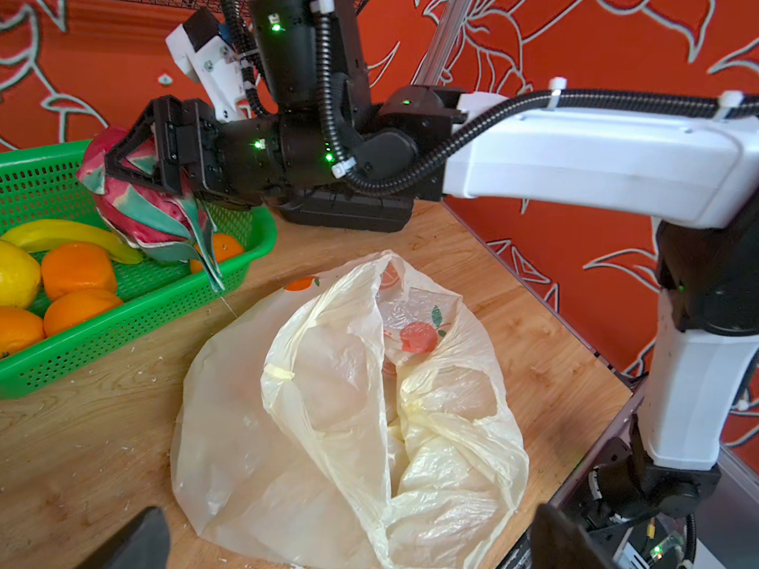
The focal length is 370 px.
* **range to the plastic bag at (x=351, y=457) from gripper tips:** 19.6 cm
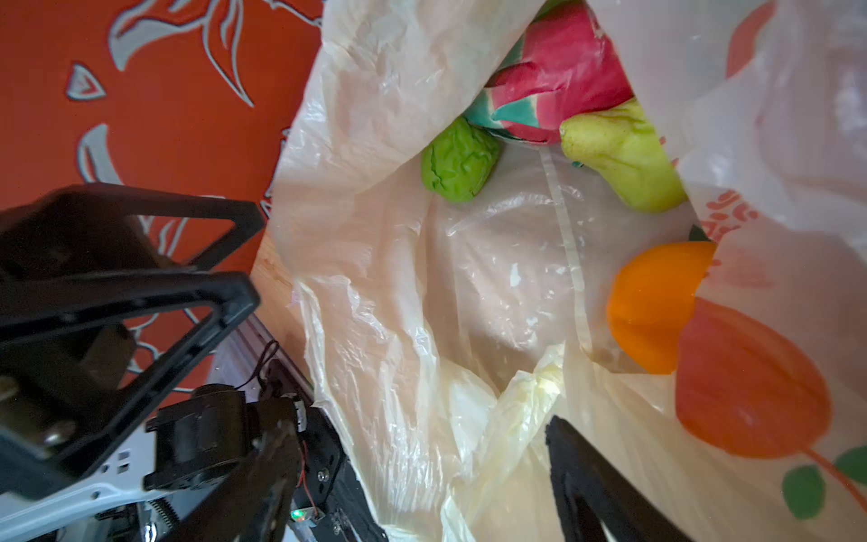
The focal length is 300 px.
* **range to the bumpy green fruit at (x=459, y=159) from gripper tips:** 20.7 cm
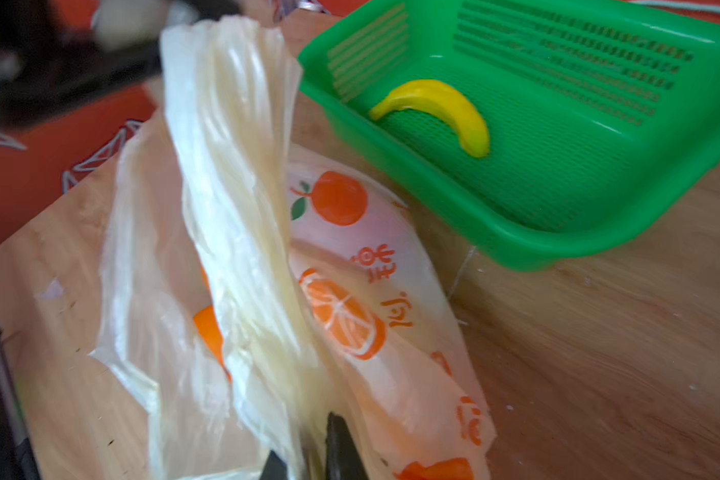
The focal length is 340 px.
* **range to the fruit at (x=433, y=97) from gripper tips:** 40.7 cm
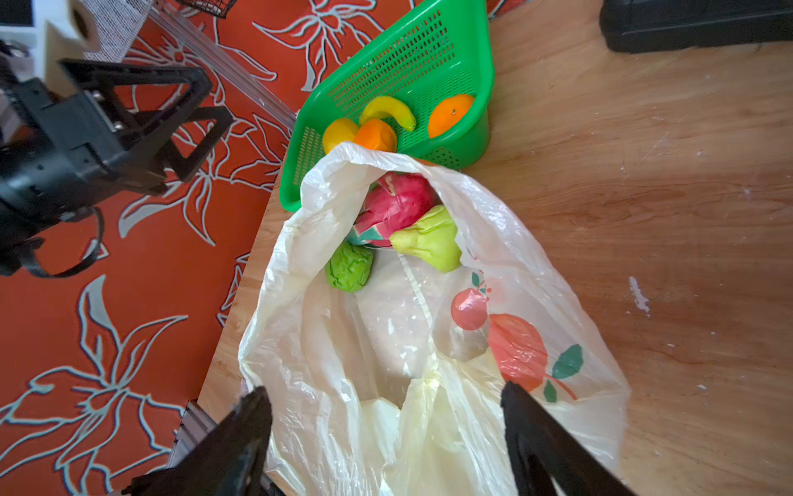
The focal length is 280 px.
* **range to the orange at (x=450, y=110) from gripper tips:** 34.3 cm
